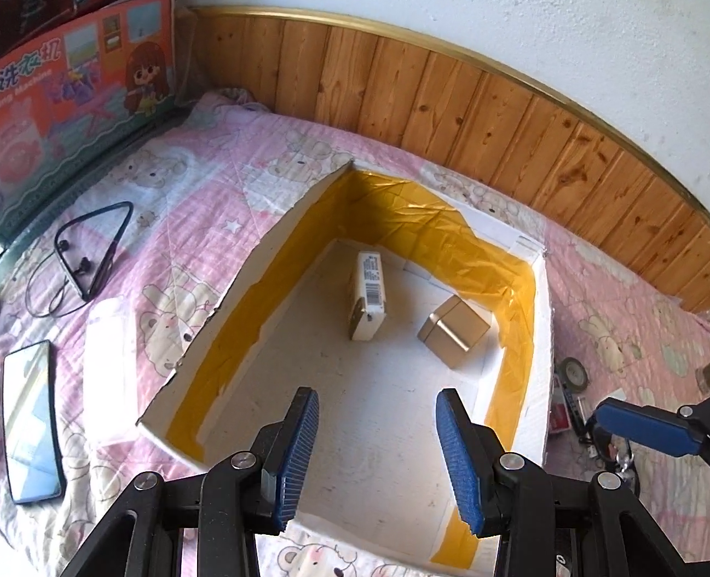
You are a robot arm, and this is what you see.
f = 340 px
Is the distance from the camera to the pink bear-print quilt at (280, 165) greater than the distance to the spot at pixel (173, 483)?
=> yes
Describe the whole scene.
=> An open white box edged inside with yellow-brown tape sits on a pink patterned quilt, holding a small white carton and a gold-coloured block. A phone, a clear plastic case and a black neckband-style cord lie to its left, with a colourful printed box behind them. Black gripper fingers with blue ridged pads reach in from the bottom, and wood panelling lines the wall at the back.
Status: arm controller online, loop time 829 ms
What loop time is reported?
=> 829 ms
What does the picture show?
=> A robot gripper is poised over an open, tape-lined white box with two small items inside, set on a patterned quilt.
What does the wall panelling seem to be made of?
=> Wood
Which object, the barcode at (369, 297) or the point at (540, 329), has more distance to the camera?
=> the barcode
